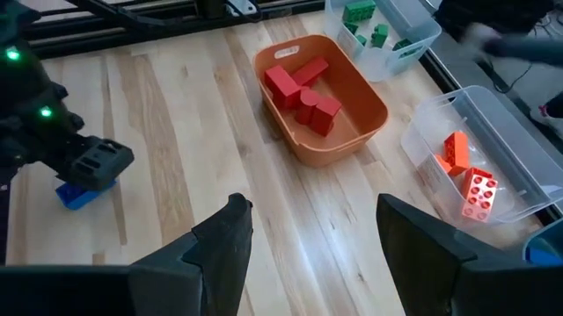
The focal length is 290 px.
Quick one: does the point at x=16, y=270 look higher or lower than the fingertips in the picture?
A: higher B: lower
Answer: B
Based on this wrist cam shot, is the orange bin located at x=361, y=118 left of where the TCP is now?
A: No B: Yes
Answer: A
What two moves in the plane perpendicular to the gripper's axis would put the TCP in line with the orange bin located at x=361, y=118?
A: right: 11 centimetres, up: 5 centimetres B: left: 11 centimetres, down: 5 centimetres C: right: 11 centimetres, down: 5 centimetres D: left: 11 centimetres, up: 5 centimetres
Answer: C
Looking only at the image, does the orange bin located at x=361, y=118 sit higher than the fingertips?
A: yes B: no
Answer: A
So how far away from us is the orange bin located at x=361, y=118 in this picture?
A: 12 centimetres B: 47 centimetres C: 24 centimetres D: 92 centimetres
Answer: B
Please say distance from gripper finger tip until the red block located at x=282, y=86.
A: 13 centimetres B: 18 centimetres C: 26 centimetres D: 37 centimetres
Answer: D
